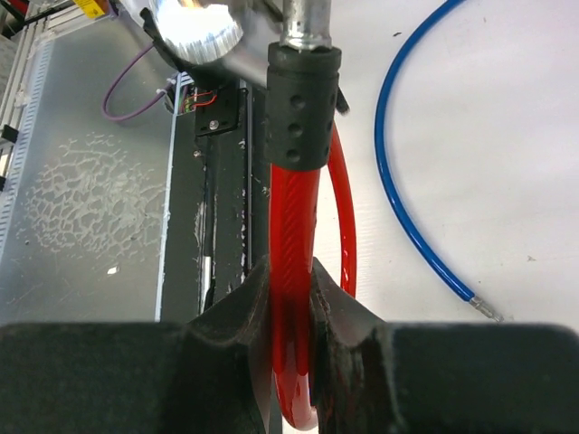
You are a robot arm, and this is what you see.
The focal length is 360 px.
Range to the surface at 316,265? 13.0 centimeters
What's the camera's distance to the surface at 471,159? 39.4 centimeters
What's the depth of the surface at 78,399 in this frame? 3.0 centimeters
